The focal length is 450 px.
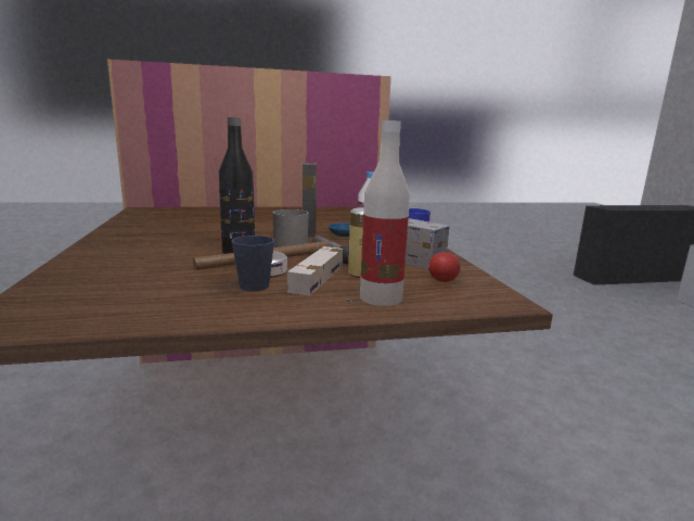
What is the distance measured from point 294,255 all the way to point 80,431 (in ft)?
2.954

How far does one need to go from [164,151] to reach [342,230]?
2.439 feet

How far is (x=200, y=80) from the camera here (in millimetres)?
1491

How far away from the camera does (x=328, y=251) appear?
3.072 ft

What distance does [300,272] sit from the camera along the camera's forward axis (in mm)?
792

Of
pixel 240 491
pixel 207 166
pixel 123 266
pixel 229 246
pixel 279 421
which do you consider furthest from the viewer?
pixel 207 166

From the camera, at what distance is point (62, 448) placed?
1.265 metres

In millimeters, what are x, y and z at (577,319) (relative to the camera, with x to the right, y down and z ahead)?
(1163, 298, 2276)

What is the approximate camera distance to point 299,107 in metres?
1.579

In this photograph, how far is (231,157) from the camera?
0.979 meters

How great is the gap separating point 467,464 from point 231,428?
27.64 inches

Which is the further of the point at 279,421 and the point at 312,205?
the point at 279,421

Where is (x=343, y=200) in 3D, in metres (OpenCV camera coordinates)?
(-0.014, -0.227, 1.704)

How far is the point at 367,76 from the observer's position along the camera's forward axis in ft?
5.234

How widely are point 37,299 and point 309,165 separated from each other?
67.3 cm

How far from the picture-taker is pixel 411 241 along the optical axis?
98.3cm

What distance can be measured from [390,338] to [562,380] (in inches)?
50.79

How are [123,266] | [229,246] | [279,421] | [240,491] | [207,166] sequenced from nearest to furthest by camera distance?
[123,266]
[229,246]
[240,491]
[279,421]
[207,166]

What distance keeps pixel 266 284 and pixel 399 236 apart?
26.1cm

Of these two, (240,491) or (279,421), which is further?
(279,421)

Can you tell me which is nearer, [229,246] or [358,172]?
[229,246]

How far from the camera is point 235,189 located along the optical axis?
3.235 ft

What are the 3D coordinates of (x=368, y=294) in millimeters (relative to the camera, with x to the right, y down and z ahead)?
(36, 58, 771)
